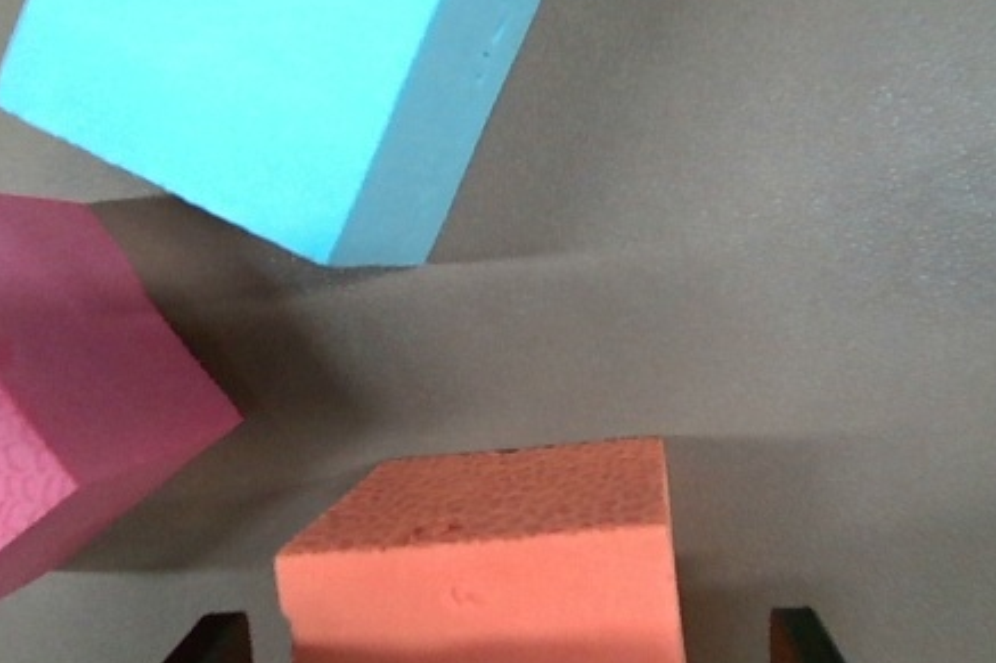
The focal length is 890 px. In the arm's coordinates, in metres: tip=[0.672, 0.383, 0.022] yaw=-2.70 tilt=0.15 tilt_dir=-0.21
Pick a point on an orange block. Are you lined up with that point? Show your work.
Orange block: pixel (486, 643)
Going straight down, the gripper lands at: (512, 623)
Offset right in the image ≈ 0.004 m
Offset up in the image ≈ 0.013 m, ignoring height (the point only appears below the landing spot because of the viewpoint)
Image right, in the arm's axes = (cos(yaw), sin(yaw)) = (cos(-2.70), sin(-2.70)) = (-0.904, -0.427)
Image up, in the arm's axes = (-sin(yaw), cos(yaw)) = (0.427, -0.904)
Move = offset right × image right + offset up × image up = 0.004 × (-0.904, -0.427) + 0.013 × (0.427, -0.904) = (0.002, -0.013) m
Target = tip + move = (0.672, 0.383) + (0.002, -0.013) = (0.674, 0.370) m
Length of the move = √(0.002² + (-0.013)²) = 0.013 m
Lined up (within 0.02 m)? 0.013 < 0.02, so yes
